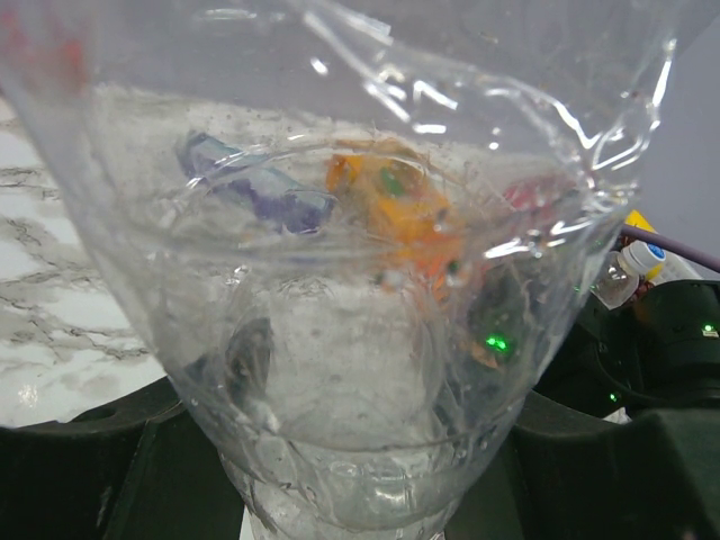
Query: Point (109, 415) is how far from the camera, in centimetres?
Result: Looks like 7.3 centimetres.
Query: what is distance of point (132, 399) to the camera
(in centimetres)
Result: Depth: 8.3 centimetres.
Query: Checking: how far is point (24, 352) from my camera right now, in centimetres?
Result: Looks like 36.3 centimetres.
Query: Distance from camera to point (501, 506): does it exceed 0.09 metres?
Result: no
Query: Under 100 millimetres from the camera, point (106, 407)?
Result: yes
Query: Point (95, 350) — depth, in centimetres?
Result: It's 38.5 centimetres away.
